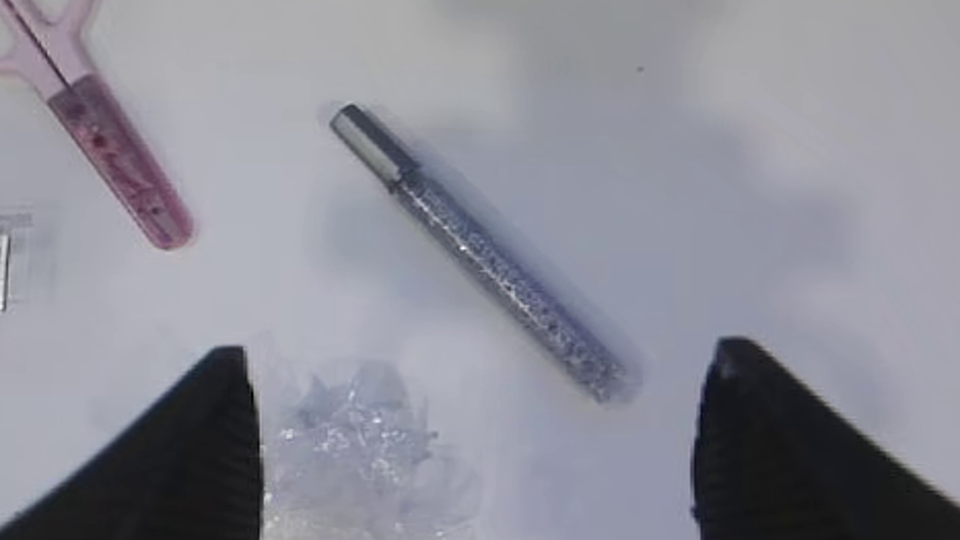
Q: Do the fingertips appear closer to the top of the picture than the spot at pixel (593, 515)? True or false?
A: true
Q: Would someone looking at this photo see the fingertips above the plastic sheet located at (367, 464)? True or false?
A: true
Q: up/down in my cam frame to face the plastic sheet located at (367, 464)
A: down
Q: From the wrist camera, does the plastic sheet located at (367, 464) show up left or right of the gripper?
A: left
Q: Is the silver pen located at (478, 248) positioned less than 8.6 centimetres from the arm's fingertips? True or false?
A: false
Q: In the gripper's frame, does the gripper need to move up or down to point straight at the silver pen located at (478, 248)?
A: down
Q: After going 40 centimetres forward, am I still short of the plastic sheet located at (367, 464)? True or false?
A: false
